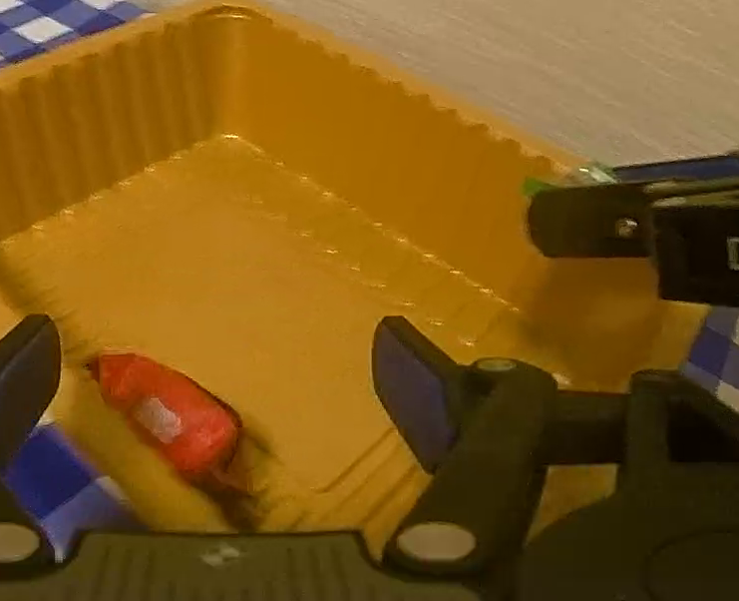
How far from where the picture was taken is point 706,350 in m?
0.320

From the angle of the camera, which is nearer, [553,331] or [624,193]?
[624,193]

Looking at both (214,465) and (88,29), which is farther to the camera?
(88,29)

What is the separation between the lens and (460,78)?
378mm

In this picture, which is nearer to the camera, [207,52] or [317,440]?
[317,440]

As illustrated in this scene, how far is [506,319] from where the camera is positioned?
0.314 meters

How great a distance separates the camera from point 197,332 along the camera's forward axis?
0.282 metres

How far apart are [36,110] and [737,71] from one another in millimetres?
314

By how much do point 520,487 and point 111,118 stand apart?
0.286 meters

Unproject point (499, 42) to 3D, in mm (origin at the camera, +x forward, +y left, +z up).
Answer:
(356, -69, 126)

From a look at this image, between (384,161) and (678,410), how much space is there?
252 mm

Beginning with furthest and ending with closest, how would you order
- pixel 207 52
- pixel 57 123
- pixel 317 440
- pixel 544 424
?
pixel 207 52, pixel 57 123, pixel 317 440, pixel 544 424

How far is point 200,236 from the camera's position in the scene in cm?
31.9

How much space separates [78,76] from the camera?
28.9 centimetres

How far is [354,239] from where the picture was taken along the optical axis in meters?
0.333

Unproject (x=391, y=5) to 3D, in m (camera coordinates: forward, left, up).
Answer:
(0.372, -0.015, 0.154)

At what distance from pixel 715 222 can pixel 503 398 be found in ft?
0.224

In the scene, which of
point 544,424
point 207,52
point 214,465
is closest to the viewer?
point 544,424

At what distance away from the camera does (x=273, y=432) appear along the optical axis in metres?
0.258

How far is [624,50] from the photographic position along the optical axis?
1.067 feet

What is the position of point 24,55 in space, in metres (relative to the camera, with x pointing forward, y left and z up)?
(0.396, 0.207, 0.145)

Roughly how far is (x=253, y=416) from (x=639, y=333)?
143 mm

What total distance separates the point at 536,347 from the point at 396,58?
0.181 m
